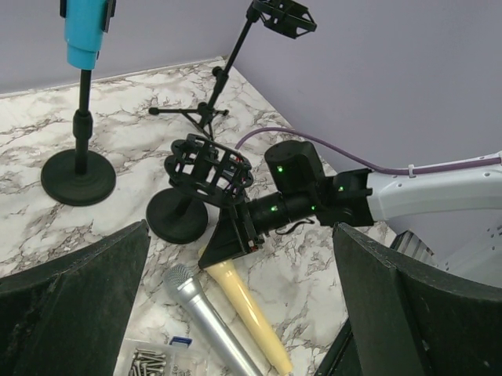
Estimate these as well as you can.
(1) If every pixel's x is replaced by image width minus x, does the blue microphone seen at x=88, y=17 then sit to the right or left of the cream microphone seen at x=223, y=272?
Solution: right
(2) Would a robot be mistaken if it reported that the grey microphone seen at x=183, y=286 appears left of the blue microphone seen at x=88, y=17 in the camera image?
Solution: yes
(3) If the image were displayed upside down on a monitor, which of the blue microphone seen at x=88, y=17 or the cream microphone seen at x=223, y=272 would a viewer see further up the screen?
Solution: the cream microphone
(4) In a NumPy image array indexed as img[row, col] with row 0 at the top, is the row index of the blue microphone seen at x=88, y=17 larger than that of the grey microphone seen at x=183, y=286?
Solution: no
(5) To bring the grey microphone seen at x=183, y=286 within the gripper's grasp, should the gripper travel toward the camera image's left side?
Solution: yes
